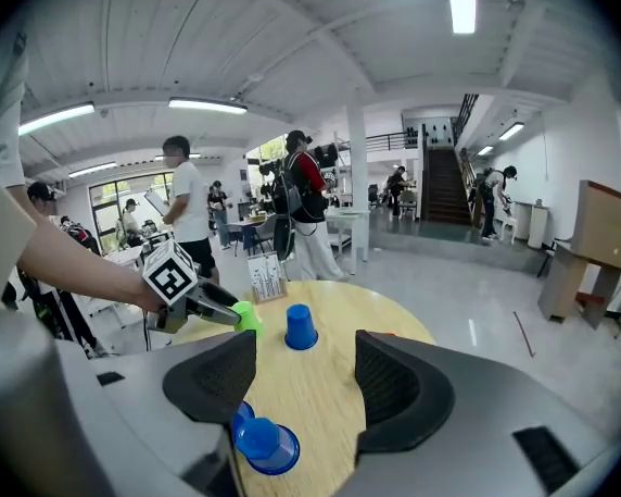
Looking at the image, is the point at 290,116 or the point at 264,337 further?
the point at 290,116

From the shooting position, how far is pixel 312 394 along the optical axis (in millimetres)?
214

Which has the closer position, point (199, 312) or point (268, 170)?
point (199, 312)

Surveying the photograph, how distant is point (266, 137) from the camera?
146.10 inches

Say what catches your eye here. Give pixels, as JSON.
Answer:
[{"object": "blue cup", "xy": [266, 446]}]

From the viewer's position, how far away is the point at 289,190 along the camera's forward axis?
135.9 cm

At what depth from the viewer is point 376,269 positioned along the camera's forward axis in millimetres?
2129

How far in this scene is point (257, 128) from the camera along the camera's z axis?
3.287 metres

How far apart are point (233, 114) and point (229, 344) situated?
3.863 meters

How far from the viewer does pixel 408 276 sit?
6.113 feet

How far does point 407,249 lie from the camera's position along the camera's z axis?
258.0 centimetres

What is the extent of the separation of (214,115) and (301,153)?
2.662 meters

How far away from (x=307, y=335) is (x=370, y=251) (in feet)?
8.664

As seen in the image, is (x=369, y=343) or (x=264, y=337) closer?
(x=369, y=343)

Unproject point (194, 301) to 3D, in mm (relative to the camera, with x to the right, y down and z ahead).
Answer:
(-196, 90, 238)

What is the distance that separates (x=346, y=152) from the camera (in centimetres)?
269.0

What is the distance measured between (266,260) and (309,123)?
3.440m

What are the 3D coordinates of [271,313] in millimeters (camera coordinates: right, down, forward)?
(-106, 179, 427)
